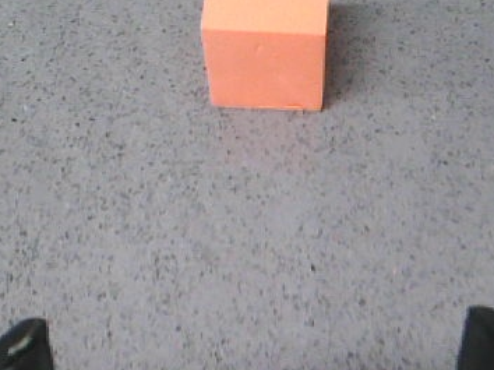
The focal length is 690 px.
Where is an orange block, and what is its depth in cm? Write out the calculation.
Position in the image: (265, 7)
Edges: (201, 22), (325, 27)
Apparent size = sqrt((325 - 201)**2 + (27 - 22)**2) = 124 px
Actual size ~ 5.7 cm
Distance from the camera = focal length * actual size / apparent size = 690 * 5.7 / 124 = 31.7 cm
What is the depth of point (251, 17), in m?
0.32
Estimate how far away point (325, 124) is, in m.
0.36
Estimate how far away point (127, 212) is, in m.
0.34
